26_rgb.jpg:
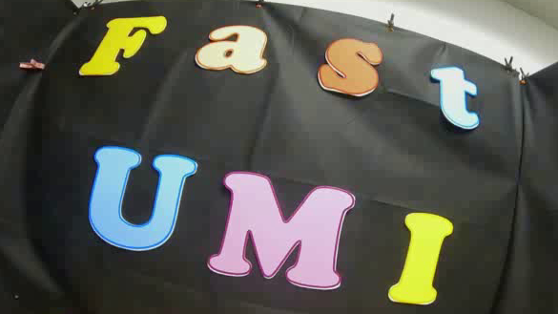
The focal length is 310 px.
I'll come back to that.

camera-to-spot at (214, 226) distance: 77.6 cm
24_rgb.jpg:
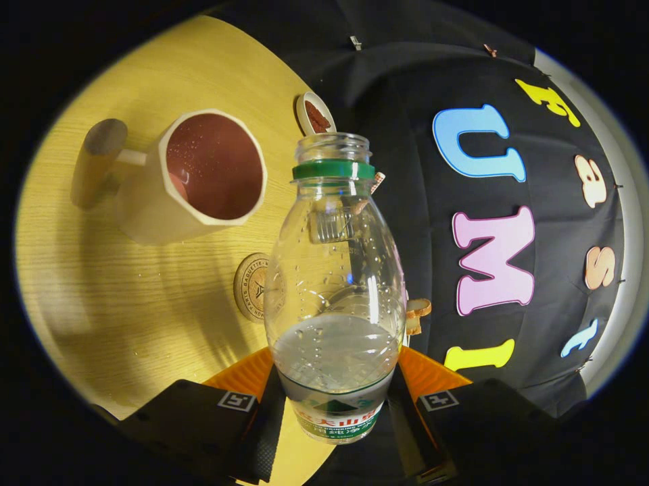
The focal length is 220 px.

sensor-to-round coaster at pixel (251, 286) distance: 24.5 cm
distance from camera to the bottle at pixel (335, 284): 7.9 cm
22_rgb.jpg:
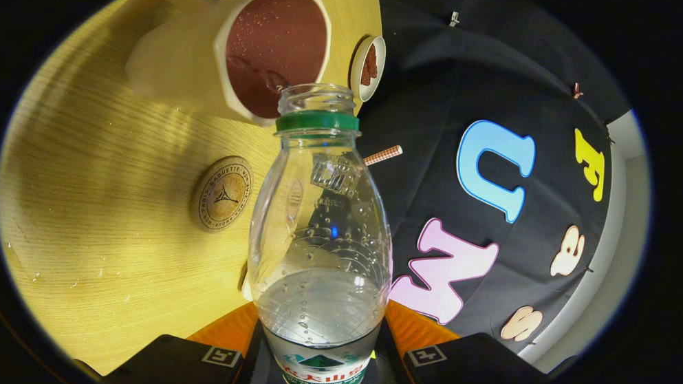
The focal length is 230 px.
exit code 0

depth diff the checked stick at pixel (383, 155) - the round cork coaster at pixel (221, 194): 11.0 cm
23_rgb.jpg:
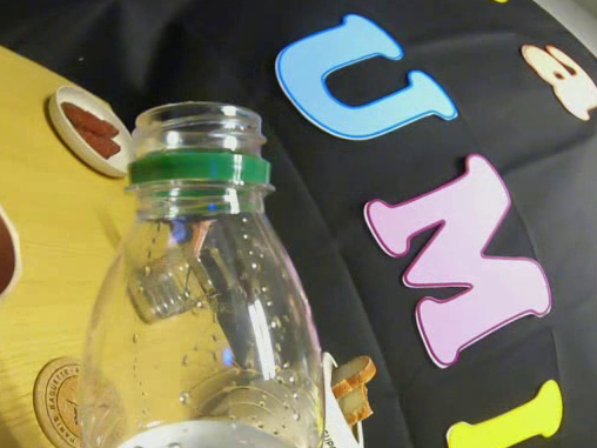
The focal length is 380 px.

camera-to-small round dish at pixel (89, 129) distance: 59.5 cm
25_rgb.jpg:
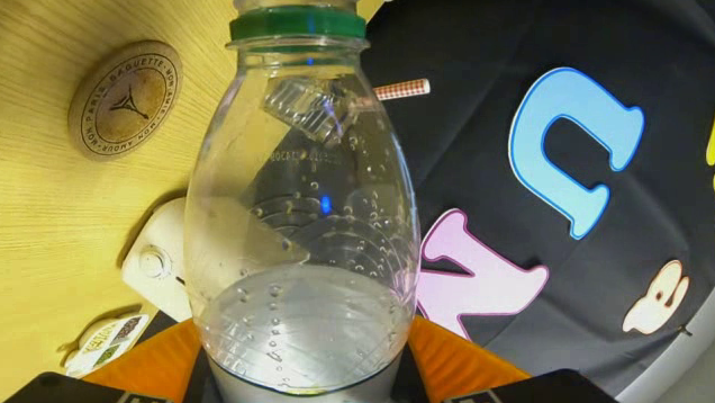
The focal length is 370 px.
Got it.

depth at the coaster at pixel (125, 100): 19.3 cm
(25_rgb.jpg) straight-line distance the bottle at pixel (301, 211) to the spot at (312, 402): 6.5 cm
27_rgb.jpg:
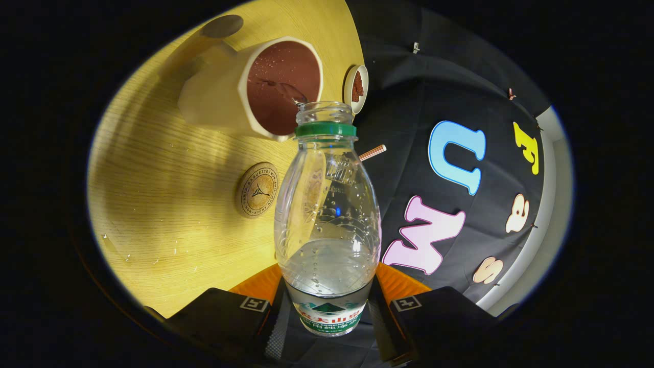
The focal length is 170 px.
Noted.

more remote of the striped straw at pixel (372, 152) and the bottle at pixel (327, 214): The striped straw
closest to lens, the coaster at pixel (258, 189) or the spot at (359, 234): The spot at (359, 234)
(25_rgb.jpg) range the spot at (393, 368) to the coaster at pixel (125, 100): 22.6 cm
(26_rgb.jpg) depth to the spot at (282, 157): 83.1 cm
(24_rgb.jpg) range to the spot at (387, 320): 8.1 cm
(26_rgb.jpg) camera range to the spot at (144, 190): 82.1 cm
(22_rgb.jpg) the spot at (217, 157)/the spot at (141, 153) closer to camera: The spot at (141, 153)
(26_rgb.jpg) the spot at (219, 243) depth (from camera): 76.0 cm
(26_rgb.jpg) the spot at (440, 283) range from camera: 69.0 cm
